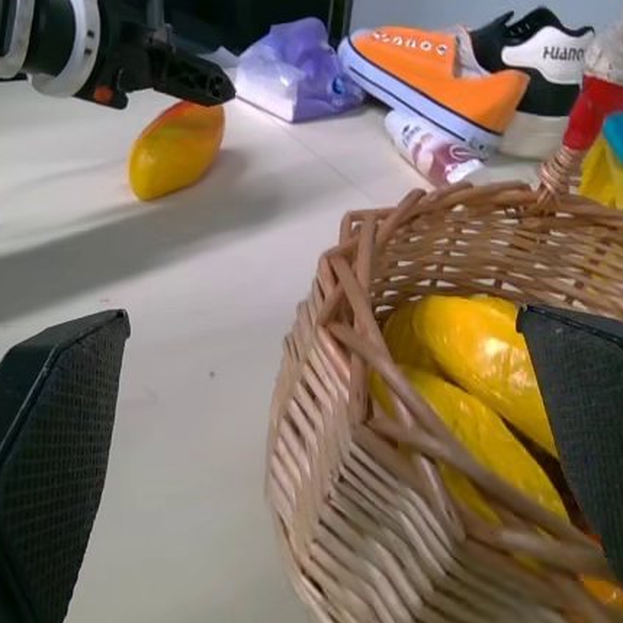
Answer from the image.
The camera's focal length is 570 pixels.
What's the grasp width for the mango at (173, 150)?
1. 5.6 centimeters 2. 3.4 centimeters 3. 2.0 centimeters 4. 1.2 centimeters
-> 1.
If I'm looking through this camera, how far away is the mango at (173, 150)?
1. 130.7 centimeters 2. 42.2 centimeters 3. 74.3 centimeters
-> 2.
